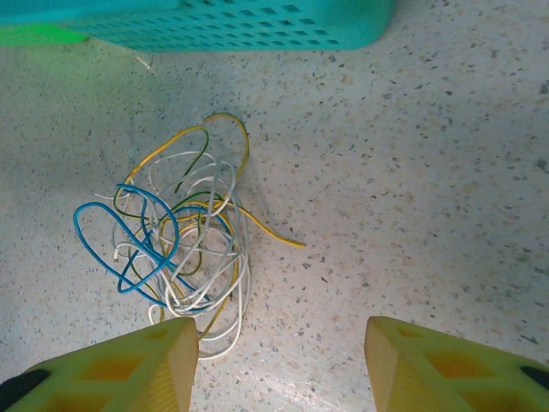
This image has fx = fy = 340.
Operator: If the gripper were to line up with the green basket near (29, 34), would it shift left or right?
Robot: left
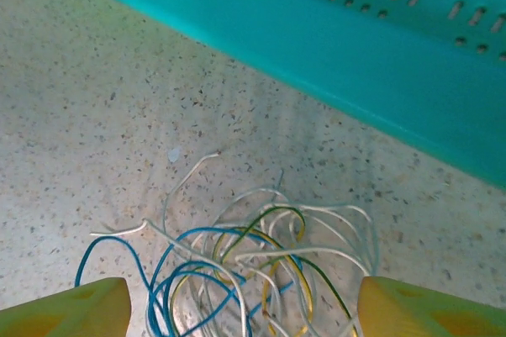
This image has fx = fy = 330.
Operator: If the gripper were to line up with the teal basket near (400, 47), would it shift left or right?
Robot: right
